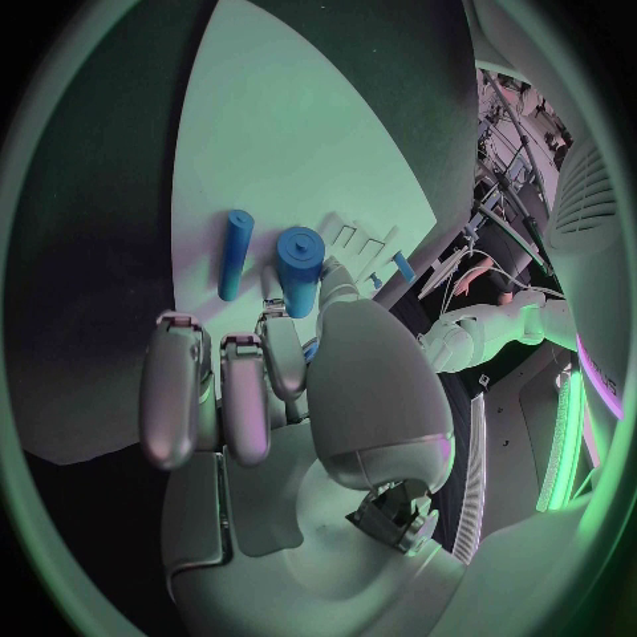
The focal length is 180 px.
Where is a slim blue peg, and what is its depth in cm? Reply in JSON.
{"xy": [234, 254], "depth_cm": 8.9}
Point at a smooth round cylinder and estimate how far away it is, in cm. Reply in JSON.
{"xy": [299, 268], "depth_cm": 10.8}
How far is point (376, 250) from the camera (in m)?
0.176
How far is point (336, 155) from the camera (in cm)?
9.4
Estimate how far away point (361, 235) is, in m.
0.148
